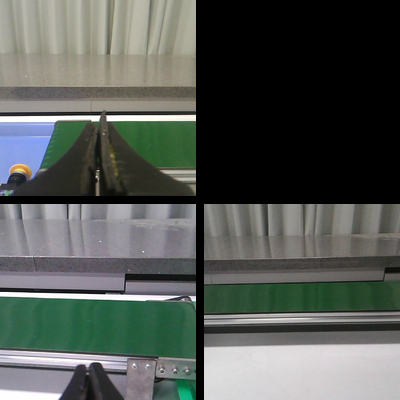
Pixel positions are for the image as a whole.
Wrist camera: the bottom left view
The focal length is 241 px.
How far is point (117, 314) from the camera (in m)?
0.377
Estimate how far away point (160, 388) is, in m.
0.334
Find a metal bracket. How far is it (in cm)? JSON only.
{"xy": [142, 378], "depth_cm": 29.6}
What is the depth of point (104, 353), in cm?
29.3
